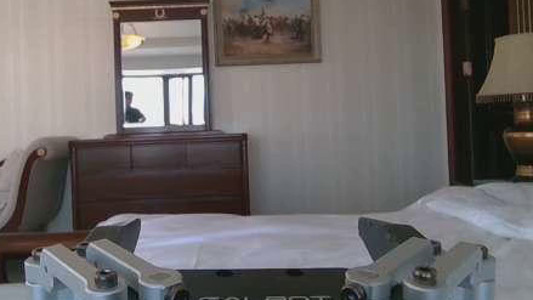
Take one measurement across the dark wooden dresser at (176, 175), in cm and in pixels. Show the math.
True size ≈ 112.7 cm
Endpoints: (72, 184), (247, 169)
Size in the image = √((247 − 72)² + (184 − 169)²) = 176 px
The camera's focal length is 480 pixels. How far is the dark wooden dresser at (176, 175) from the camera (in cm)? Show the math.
Distance from the camera = focal length × true size ÷ size in the image = 480 × 112.7 ÷ 176 = 307.4 cm
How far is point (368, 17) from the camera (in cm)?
362.1
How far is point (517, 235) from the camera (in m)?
1.16
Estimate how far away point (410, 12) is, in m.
3.63
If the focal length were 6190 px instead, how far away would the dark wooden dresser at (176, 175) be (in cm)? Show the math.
Distance from the camera = focal length × true size ÷ size in the image = 6190 × 112.7 ÷ 176 = 3963.7 cm
